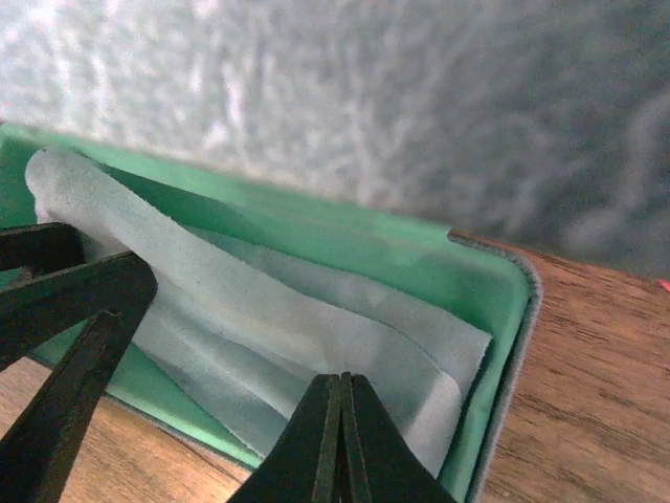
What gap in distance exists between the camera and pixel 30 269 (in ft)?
0.375

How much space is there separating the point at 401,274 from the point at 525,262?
0.090ft

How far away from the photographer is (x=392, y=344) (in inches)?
3.72

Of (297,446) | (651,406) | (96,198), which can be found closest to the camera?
(297,446)

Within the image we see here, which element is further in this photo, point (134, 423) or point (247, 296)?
point (134, 423)

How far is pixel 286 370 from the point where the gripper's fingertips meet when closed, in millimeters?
16

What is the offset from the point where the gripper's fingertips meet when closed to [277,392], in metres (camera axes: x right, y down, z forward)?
(-0.015, 0.001, 0.007)

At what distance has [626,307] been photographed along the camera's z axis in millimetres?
89

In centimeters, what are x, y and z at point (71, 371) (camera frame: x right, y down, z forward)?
(-6.3, 2.9, 9.8)

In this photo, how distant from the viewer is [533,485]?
3.66 inches

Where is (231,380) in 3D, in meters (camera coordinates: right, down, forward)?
(-0.027, 0.034, 0.107)

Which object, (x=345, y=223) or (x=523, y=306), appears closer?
(x=523, y=306)

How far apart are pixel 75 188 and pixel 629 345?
0.142 m

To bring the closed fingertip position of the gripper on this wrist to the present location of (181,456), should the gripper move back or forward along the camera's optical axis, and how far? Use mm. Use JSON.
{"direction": "forward", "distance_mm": 26}

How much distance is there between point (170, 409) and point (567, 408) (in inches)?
3.81

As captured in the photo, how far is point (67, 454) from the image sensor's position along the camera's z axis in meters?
0.096

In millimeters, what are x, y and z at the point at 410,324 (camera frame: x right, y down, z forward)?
(18, 17, 94)

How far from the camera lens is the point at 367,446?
0.205 ft

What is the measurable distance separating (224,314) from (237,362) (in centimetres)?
1.3

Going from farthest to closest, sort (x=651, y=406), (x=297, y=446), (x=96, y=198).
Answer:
(x=96, y=198)
(x=651, y=406)
(x=297, y=446)

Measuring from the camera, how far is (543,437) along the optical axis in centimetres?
9.3

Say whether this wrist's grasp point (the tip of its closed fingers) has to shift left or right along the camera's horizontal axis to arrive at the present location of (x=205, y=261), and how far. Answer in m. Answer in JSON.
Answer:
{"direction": "left", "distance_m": 0.033}

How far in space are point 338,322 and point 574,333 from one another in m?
0.053

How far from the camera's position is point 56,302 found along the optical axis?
86 millimetres

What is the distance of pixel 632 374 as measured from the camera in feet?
0.288

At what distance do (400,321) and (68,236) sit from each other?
9.8 centimetres

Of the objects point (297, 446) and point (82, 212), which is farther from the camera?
point (82, 212)
